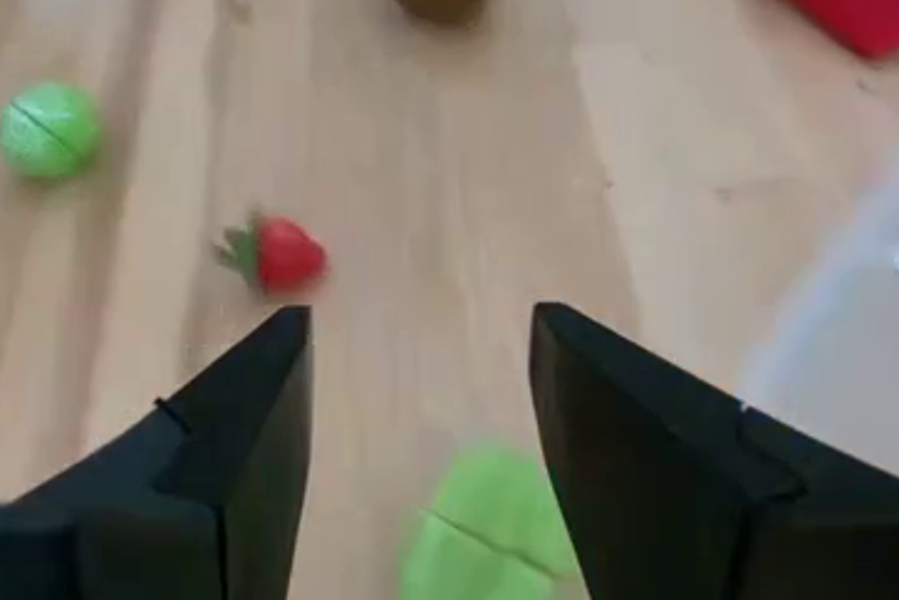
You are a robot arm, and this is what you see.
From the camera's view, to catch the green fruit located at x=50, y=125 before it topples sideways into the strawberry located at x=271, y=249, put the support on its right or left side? right
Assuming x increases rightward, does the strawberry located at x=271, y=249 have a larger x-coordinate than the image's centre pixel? no
